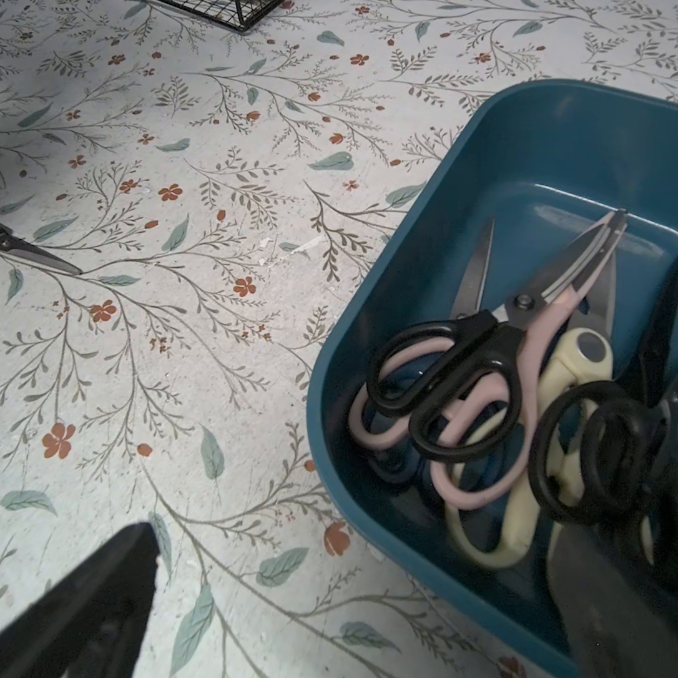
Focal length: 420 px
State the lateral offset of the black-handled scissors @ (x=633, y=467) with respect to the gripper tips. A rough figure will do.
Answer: Right by 11 cm
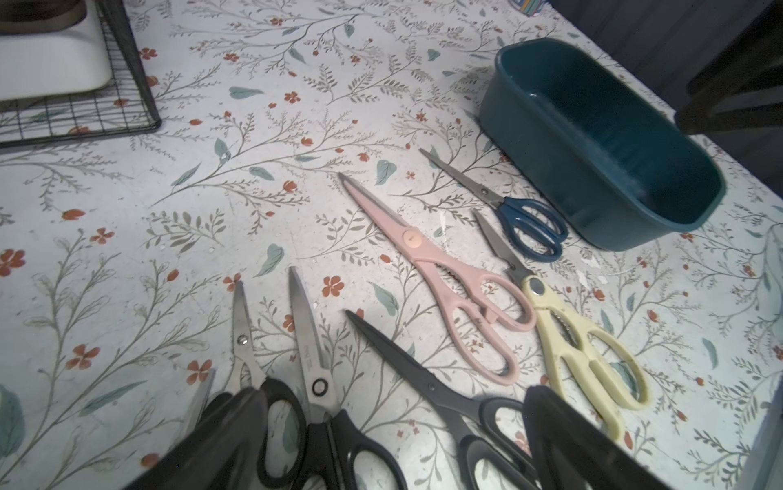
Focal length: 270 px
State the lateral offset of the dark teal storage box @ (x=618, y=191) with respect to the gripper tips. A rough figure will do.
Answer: Right by 19 cm
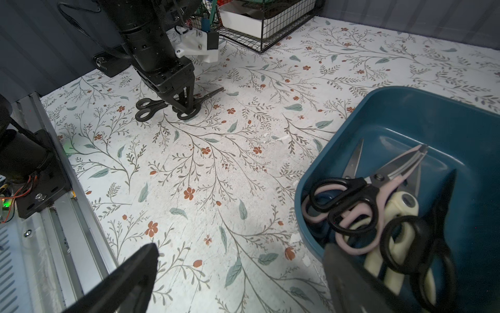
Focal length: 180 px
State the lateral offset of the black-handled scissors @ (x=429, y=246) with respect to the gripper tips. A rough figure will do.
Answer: Right by 19 cm
